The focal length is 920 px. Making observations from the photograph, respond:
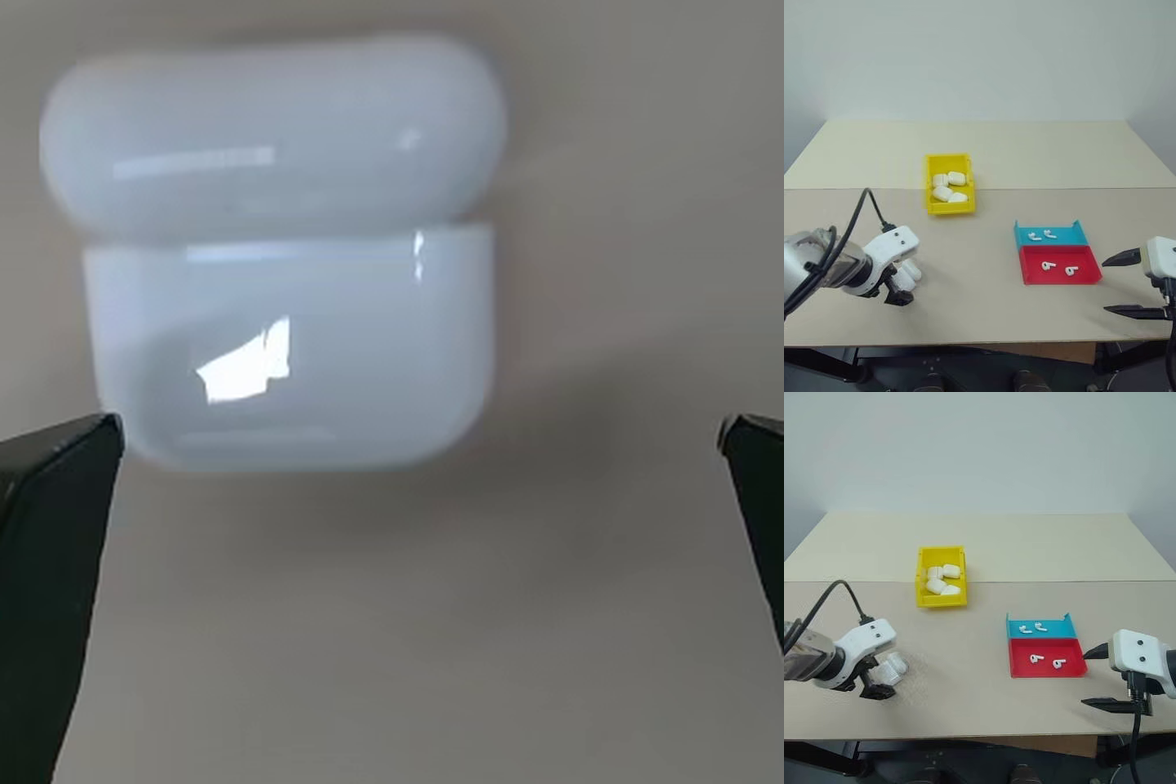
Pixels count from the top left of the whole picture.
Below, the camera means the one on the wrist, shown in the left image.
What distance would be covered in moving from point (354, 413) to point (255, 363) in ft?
0.041

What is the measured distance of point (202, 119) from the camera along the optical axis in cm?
9.0

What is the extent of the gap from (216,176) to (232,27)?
0.026 m

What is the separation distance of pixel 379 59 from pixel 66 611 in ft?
0.204

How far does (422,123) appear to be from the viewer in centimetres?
9.1

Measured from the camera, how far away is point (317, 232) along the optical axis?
97 mm

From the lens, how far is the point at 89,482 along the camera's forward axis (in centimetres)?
8.7

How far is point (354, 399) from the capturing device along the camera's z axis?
0.334ft

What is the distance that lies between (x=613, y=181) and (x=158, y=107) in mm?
55

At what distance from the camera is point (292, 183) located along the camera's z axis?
9.2 cm

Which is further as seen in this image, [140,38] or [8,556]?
[140,38]

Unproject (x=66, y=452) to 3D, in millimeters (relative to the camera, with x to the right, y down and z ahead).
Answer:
(-29, 5, 80)

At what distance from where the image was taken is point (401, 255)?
9.9 cm

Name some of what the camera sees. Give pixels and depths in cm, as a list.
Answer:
- glossy white case [271,259]: 9.9 cm

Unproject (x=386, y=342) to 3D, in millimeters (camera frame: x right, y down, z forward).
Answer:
(-1, -5, 101)

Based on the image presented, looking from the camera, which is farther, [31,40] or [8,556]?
[31,40]

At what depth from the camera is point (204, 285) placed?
99mm
